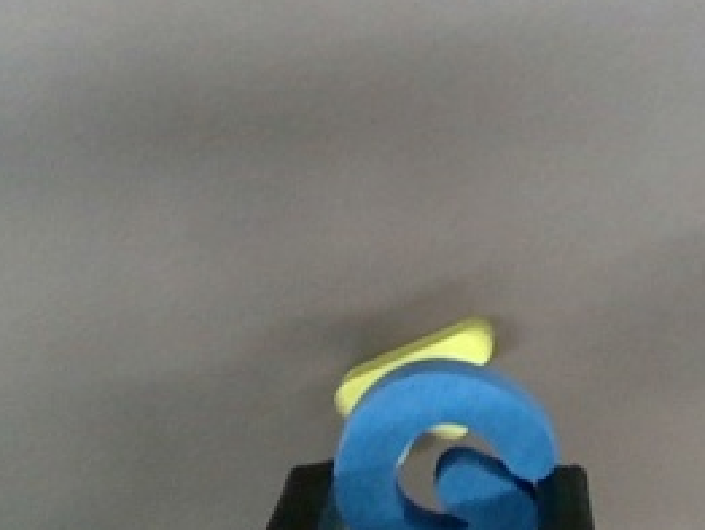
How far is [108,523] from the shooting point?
0.246 meters

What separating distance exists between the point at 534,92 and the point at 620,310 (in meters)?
0.049

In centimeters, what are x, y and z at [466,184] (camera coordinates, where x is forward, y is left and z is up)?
(21.1, -2.4, 1.7)

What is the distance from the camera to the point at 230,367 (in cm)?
23.1

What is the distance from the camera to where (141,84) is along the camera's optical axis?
215mm

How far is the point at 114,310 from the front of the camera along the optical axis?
231 millimetres

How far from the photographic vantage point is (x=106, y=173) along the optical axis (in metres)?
0.222

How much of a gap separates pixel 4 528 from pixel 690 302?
15.8cm

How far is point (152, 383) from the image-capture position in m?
0.235

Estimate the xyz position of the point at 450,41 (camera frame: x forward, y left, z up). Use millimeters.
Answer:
(202, -19, 44)

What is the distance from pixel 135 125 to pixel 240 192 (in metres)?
0.025

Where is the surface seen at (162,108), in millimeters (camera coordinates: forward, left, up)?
(216, 38, 32)

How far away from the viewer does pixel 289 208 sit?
8.59 inches

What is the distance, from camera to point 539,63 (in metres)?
0.201

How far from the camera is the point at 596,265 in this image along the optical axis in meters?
0.212

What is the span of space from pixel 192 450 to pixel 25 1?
10.0 centimetres

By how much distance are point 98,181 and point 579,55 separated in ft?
0.333
